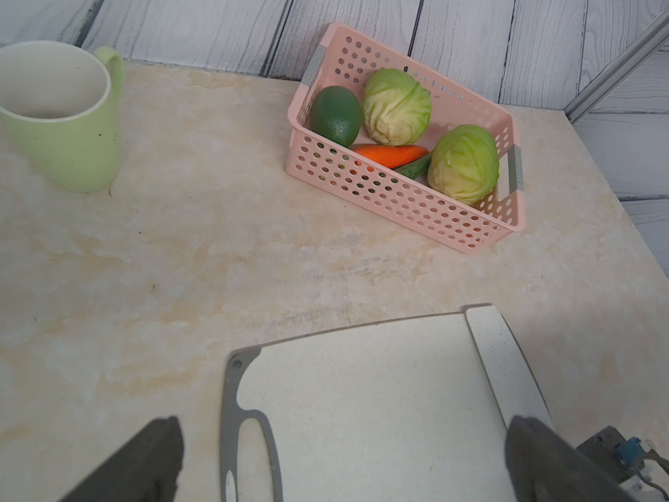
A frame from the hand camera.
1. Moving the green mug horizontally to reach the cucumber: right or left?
right
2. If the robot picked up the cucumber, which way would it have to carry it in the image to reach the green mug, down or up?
up
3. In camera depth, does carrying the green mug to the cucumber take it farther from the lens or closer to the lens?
farther
